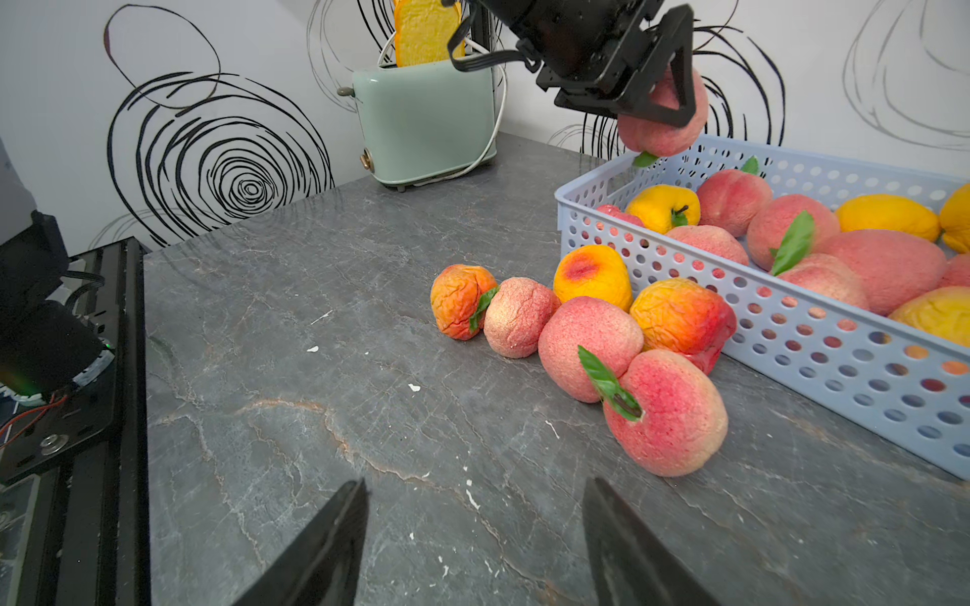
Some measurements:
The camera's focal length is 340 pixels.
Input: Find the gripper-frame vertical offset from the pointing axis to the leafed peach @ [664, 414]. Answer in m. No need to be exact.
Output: 0.05 m down
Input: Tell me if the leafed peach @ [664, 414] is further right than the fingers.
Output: yes
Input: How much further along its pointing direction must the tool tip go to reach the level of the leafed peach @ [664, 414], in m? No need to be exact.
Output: 0.08 m
